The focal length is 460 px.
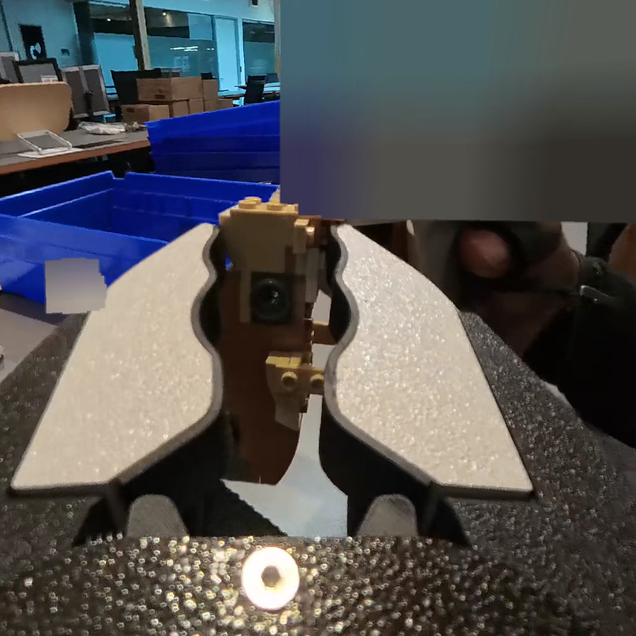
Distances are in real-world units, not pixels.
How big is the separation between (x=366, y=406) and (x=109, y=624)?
1.71 inches

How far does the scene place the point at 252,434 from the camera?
14.8 cm

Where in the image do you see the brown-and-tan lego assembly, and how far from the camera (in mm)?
(267,336), 134 mm

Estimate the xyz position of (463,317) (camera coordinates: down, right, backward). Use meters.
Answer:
(-0.001, 0.029, -0.096)

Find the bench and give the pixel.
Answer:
(11, 336)

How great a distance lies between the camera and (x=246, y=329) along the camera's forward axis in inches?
5.30

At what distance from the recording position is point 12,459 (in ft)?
0.210

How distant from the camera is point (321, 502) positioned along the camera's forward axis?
27.6cm

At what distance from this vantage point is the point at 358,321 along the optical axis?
92 mm

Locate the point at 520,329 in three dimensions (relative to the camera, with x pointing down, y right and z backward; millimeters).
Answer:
(3, 97, -234)

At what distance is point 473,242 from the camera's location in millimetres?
184

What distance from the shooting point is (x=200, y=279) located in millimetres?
99

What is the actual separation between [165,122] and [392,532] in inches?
31.64

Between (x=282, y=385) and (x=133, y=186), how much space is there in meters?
0.565

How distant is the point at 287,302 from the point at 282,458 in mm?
52

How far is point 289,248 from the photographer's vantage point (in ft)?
0.409
